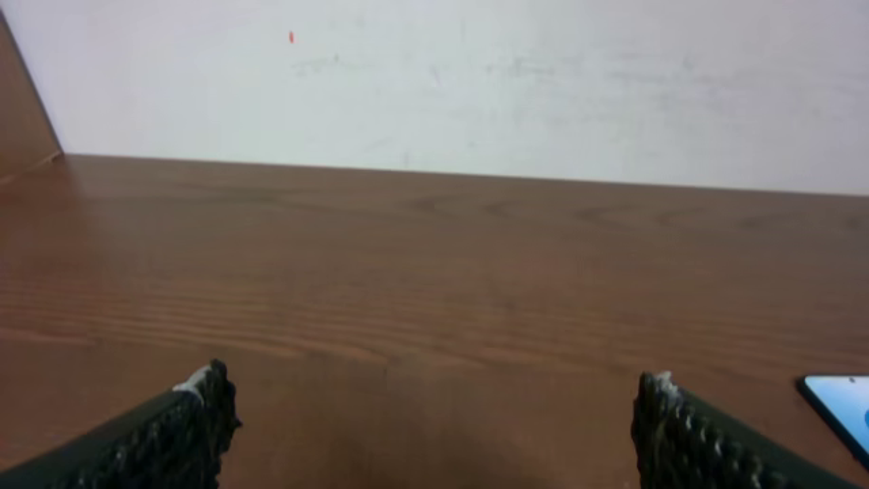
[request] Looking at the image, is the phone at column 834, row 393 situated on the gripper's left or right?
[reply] Right.
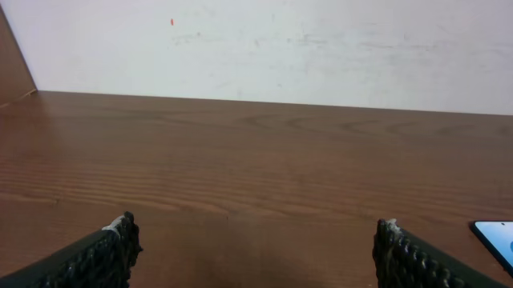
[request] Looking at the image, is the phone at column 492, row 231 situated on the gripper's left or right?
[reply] Right.
